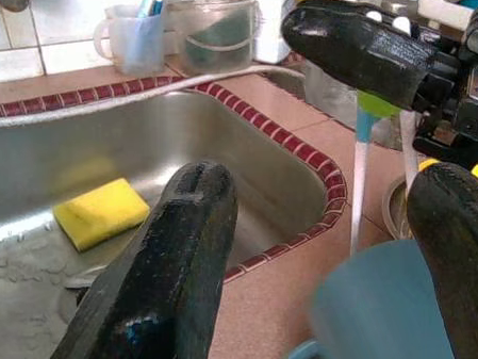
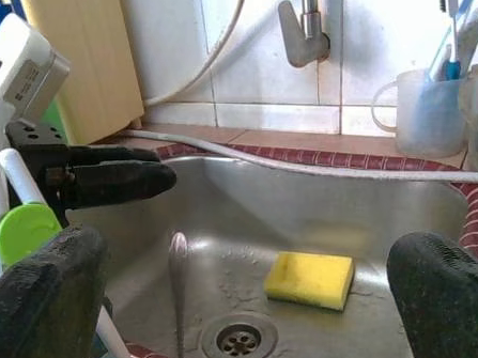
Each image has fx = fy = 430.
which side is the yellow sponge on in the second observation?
right
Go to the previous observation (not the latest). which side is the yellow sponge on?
left
